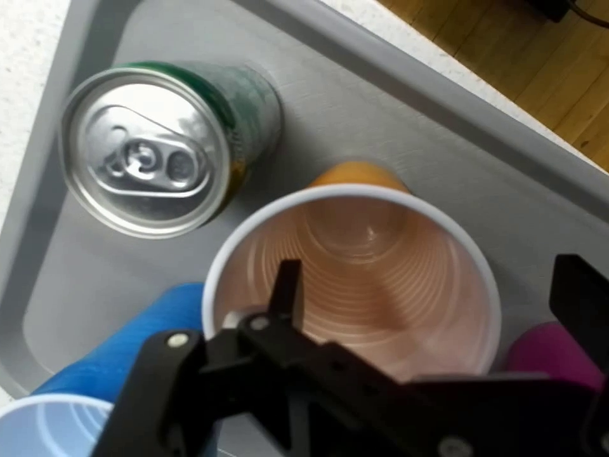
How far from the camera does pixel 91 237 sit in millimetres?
283

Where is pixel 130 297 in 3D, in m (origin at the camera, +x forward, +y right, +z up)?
(0.295, -0.106, -0.042)

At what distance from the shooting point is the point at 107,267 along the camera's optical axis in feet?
0.95

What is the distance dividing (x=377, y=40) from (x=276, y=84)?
56 millimetres

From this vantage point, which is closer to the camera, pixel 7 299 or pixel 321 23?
pixel 321 23

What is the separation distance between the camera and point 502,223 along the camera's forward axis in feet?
0.81

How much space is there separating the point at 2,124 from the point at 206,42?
0.13m

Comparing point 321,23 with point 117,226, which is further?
point 321,23

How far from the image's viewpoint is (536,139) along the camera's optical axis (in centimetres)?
21.4

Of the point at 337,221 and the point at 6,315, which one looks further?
the point at 6,315

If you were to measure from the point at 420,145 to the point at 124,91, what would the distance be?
0.15 m

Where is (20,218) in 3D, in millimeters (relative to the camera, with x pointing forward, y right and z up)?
(267, -155, 6)

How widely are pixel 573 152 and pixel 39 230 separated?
294mm

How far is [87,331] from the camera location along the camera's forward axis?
0.31m

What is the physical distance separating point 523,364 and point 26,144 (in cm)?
30.4

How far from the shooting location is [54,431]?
22.1 centimetres

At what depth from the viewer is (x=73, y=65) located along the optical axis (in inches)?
9.17

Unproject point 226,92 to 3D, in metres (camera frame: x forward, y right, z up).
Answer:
(0.160, -0.026, 0.047)

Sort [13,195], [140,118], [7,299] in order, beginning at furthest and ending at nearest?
1. [7,299]
2. [13,195]
3. [140,118]

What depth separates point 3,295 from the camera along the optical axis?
290 mm

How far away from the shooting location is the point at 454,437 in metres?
0.07

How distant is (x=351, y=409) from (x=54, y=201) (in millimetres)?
247

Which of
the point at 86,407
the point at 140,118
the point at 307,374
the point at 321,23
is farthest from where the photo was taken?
the point at 86,407
